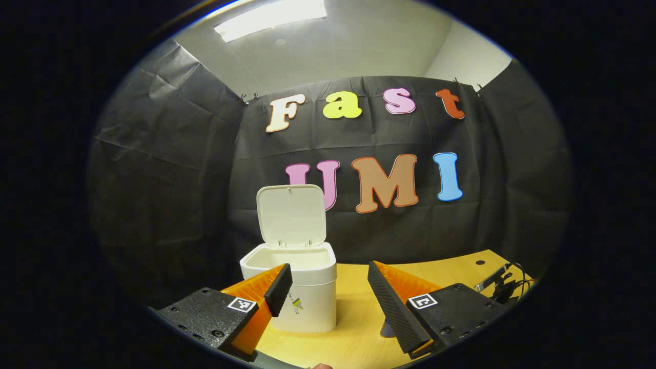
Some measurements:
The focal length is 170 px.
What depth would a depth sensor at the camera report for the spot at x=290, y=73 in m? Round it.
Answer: 1.51
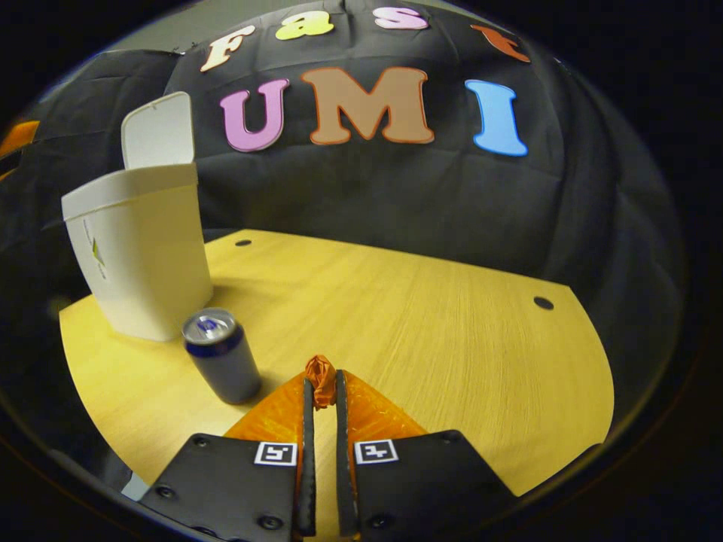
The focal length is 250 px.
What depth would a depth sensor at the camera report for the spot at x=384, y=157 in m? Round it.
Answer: 0.66
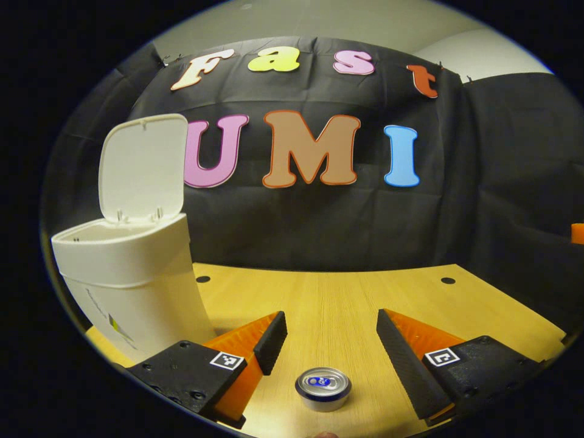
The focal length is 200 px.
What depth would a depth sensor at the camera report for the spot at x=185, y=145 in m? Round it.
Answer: 0.26
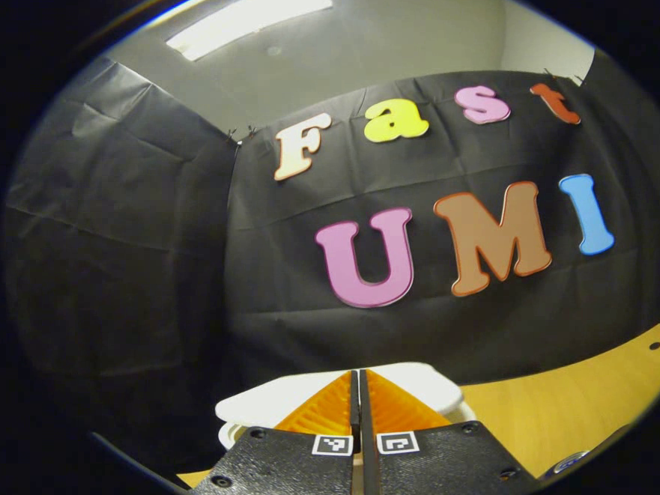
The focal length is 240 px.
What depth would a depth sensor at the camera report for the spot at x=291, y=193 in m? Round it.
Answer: 0.85
